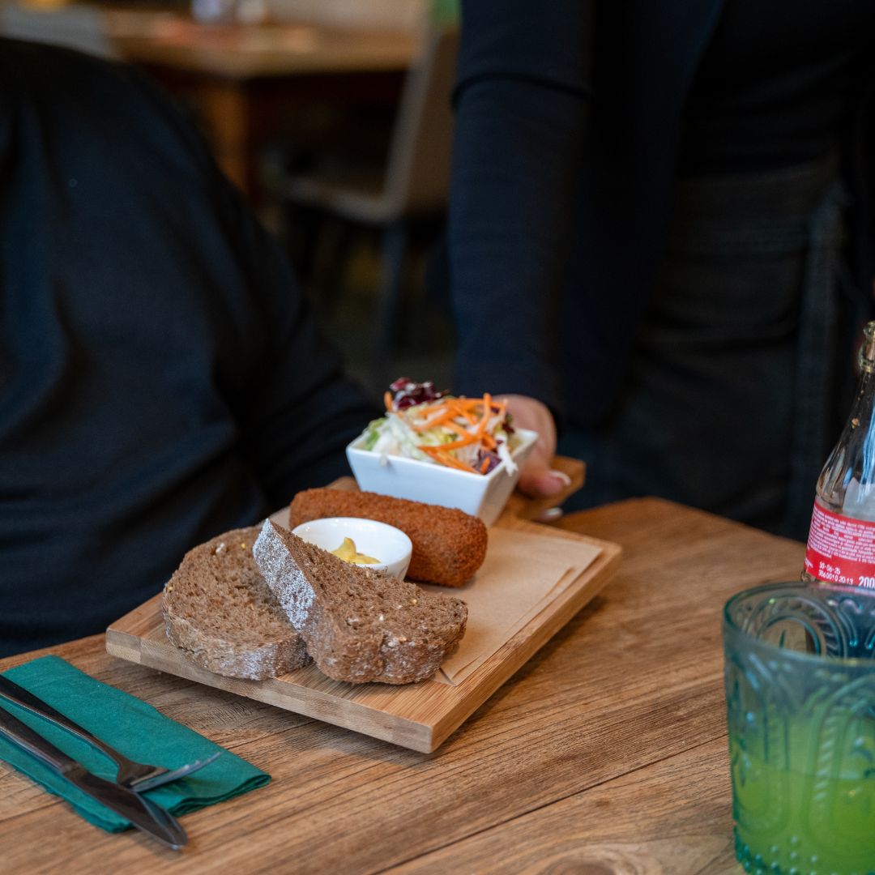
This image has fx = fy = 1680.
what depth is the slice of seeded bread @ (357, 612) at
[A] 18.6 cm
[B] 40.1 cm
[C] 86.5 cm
C
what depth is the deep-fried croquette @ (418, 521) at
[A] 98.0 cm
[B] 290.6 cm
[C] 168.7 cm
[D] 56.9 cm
A
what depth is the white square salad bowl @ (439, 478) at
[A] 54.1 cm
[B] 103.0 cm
B
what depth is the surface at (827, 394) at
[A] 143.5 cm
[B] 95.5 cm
A
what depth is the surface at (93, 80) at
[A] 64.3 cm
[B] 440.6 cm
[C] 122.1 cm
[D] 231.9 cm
C
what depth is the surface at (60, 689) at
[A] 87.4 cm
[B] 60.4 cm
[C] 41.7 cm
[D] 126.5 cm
A
